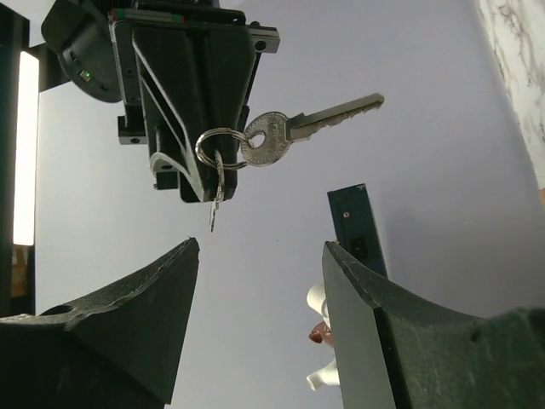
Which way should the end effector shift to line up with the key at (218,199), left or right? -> My answer: left.
